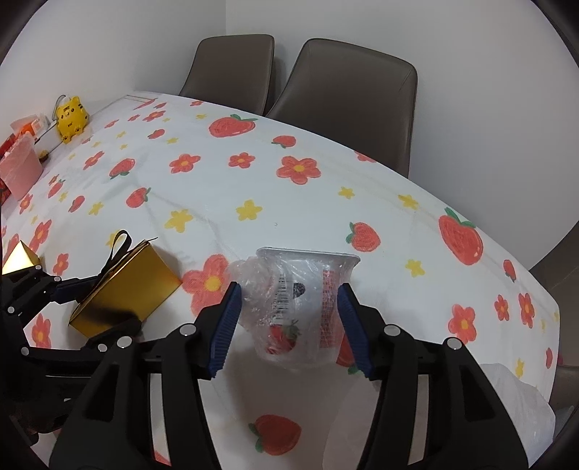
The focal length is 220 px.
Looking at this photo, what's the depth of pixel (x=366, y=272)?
7.2 inches

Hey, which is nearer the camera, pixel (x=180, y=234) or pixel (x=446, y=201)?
Pixel (x=180, y=234)

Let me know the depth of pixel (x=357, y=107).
22.7 inches

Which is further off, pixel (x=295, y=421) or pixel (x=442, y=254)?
Pixel (x=442, y=254)

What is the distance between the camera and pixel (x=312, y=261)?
4.9 inches

